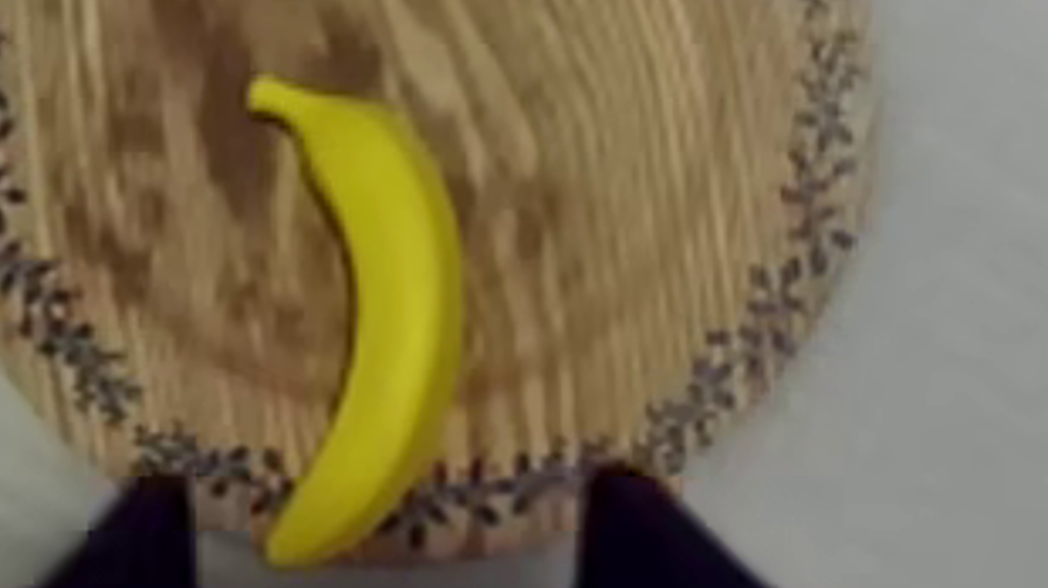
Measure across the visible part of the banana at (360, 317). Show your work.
True span ≈ 13.6 cm
Opposite edges: (351, 99), (370, 531)
Apparent span = √((370 − 351)² + (531 − 99)²) = 432 px
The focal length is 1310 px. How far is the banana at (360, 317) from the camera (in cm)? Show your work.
Depth = focal length × true span / apparent span = 1310 × 13.6 / 432 = 41.2 cm
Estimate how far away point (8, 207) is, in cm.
43.8
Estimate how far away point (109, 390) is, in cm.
42.3
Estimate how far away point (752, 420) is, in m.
0.405
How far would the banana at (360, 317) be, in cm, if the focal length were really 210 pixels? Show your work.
Depth = focal length × true span / apparent span = 210 × 13.6 / 432 = 6.6 cm
